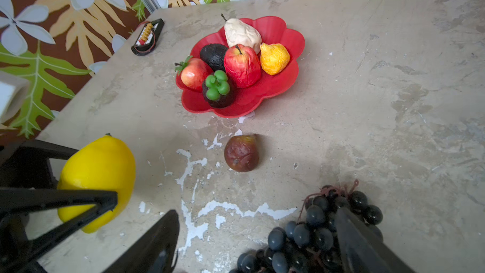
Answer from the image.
Q: Getting the dark round fruit at column 372, row 214 to the dark avocado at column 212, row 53 means moving it which way on screen, right or left?
A: Left
Q: Across the image, toward the dark round fruit at column 372, row 214, which way does the small yellow fruit at column 275, row 58 need to go? Left or right?
A: Right
Q: Would a person carrying the dark round fruit at column 372, row 214 over to the brown fruit at column 241, row 149 have to move it toward the right or the left side of the photo?
A: Left
